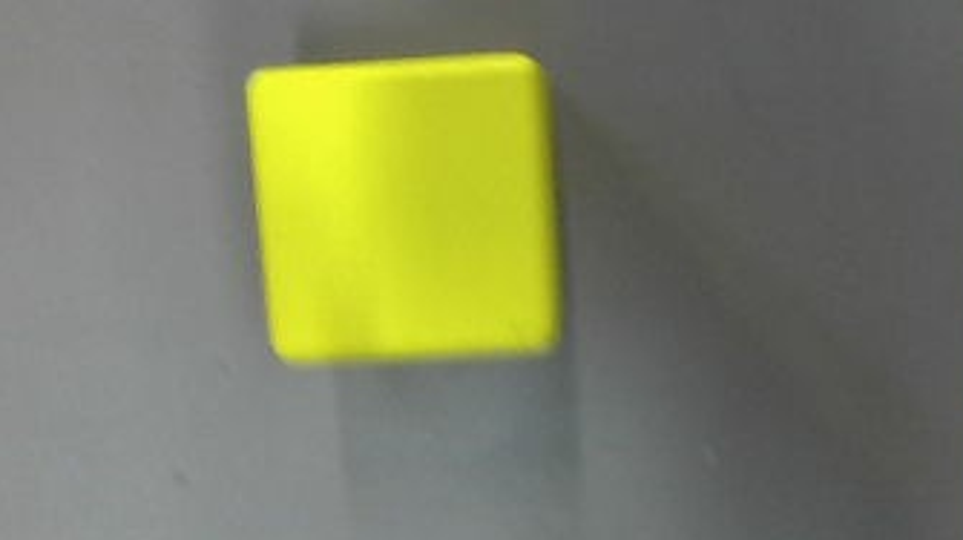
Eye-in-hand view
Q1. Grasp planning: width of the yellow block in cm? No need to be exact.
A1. Approximately 5 centimeters

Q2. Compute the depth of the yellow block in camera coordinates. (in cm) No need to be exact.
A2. Approximately 23 centimeters

